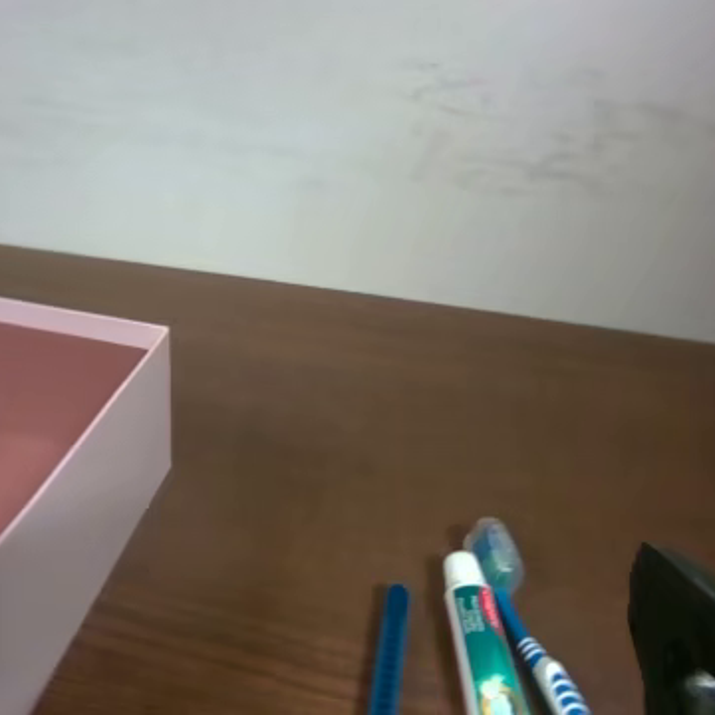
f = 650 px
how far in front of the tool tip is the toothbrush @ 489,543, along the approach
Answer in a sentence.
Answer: Counting only the direction the gripper points, the toothbrush @ 489,543 is ahead of the jaw tips by 17.7 centimetres.
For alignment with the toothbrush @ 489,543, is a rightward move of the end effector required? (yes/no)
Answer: yes
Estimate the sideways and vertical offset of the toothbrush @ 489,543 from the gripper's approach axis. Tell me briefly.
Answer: Go 10.6 centimetres right and 14.3 centimetres down.
